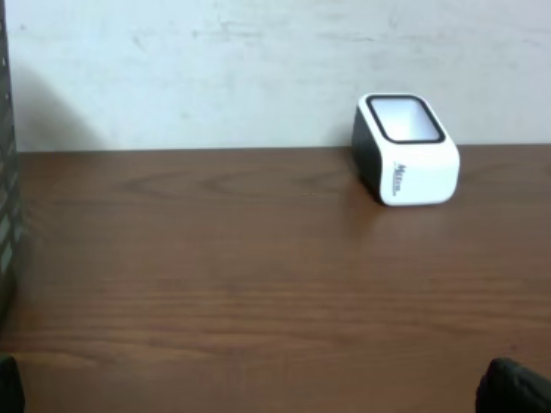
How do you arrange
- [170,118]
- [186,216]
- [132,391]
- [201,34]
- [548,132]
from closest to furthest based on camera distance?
1. [132,391]
2. [186,216]
3. [201,34]
4. [170,118]
5. [548,132]

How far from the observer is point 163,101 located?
0.54 metres

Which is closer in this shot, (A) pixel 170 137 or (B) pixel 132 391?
(B) pixel 132 391

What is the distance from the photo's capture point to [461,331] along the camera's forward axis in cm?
36.2

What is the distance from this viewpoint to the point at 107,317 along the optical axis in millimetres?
339

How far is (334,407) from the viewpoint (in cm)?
29.2

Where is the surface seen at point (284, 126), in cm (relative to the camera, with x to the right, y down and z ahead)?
(1.0, -9.8, 59.0)

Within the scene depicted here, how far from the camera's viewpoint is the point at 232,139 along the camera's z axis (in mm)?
584

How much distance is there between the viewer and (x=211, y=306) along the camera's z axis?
361 mm

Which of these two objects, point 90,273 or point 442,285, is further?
point 442,285

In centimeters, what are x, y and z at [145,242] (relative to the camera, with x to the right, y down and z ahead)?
(-11.7, 3.3, 42.4)

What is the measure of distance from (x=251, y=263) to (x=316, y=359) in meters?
0.11

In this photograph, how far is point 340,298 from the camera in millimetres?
383

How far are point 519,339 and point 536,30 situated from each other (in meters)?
0.42

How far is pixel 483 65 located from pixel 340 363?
0.45 metres

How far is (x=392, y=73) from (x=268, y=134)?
0.17 metres

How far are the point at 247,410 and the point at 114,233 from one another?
219 mm

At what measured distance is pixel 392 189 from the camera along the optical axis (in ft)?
1.61

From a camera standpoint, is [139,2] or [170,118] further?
[170,118]

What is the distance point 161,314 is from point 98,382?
70 millimetres

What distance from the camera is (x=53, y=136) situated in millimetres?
530

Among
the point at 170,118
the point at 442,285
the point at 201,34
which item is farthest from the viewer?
the point at 170,118

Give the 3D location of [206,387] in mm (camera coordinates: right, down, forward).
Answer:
(-44, 114, 297)
